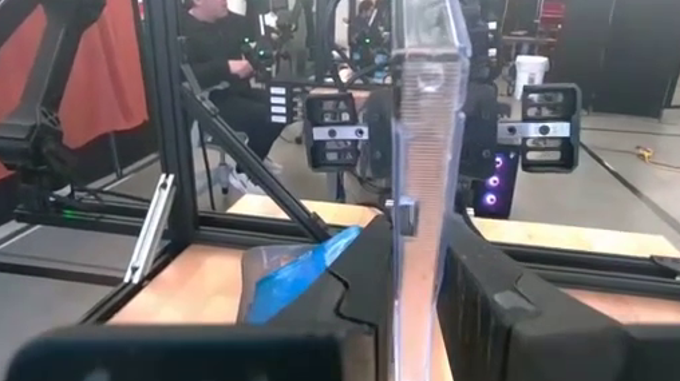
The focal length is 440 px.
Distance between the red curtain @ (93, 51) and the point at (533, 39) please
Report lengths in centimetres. Roughly 398.8 cm in a straight line.
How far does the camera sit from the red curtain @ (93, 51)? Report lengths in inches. It's 77.8 in away.
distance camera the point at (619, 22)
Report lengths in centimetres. About 403.3 cm from the camera.
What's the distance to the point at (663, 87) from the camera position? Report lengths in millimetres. About 4060 mm.
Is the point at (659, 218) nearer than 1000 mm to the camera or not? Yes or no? No.
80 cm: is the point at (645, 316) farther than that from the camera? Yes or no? No.
